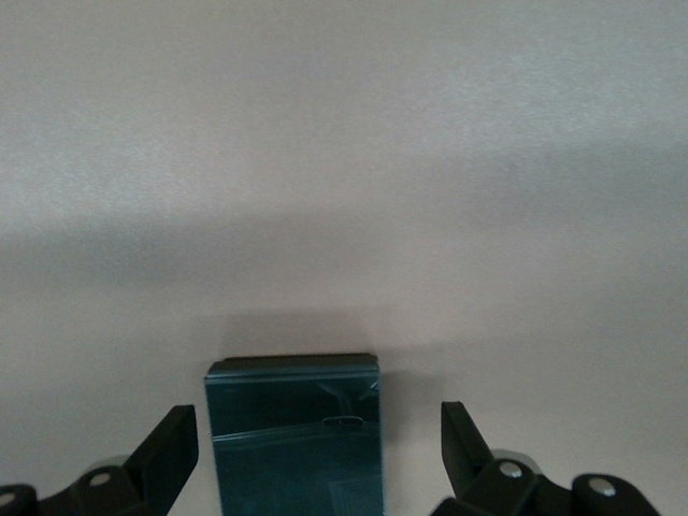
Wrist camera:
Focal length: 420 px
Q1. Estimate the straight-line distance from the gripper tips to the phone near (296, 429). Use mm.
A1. 12

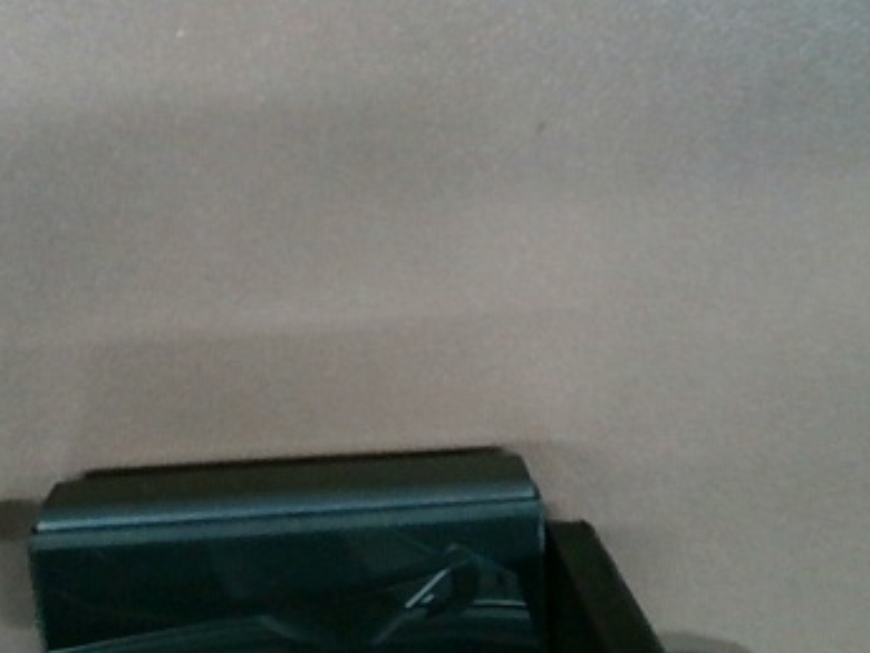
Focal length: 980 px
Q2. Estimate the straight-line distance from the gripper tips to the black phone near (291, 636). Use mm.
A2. 31

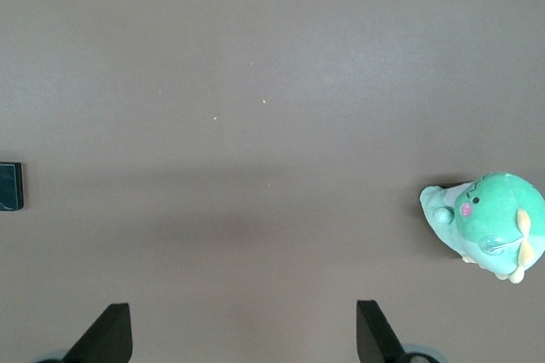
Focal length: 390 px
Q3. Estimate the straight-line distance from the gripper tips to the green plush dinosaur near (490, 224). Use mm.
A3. 390

